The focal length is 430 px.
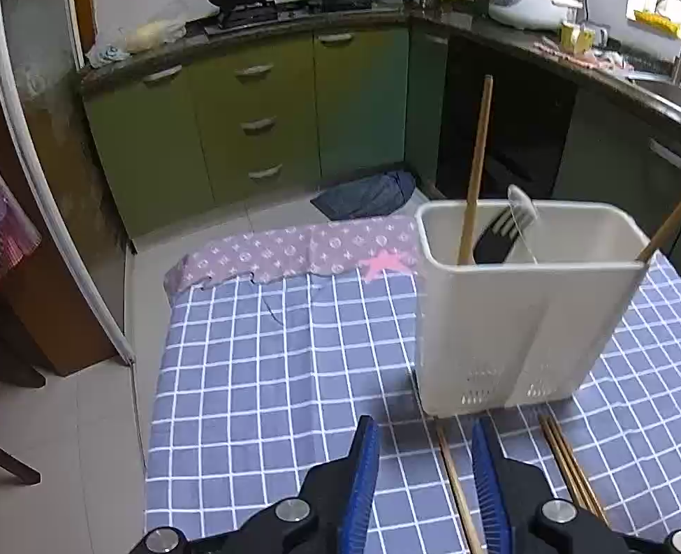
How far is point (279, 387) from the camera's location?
354 mm

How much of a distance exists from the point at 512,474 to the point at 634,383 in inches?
12.94

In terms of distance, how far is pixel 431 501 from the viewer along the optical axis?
0.267m

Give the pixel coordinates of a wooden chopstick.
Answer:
(475, 175)

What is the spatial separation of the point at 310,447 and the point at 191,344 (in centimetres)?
16.4

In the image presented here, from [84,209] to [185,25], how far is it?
0.998 metres

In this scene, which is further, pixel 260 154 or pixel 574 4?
pixel 260 154

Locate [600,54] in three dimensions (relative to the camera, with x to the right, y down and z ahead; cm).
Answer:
(71.4, -69.0, 97.2)

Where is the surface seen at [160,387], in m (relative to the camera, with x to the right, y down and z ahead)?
(-0.168, 0.095, 0.362)

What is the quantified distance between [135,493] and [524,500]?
3.957 feet

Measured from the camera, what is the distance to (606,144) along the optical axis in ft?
2.795

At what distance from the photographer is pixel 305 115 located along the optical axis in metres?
1.647

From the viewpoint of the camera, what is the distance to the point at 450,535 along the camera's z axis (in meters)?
0.246

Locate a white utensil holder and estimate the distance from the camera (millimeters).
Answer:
(519, 329), 243 millimeters

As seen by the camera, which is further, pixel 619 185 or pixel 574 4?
pixel 574 4

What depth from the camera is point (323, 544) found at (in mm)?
70

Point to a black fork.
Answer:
[492, 235]

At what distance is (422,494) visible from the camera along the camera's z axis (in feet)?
0.893

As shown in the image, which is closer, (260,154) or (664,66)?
(664,66)

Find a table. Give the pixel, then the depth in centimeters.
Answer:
(260, 385), 35.7 centimeters

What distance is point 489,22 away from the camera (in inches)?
52.78
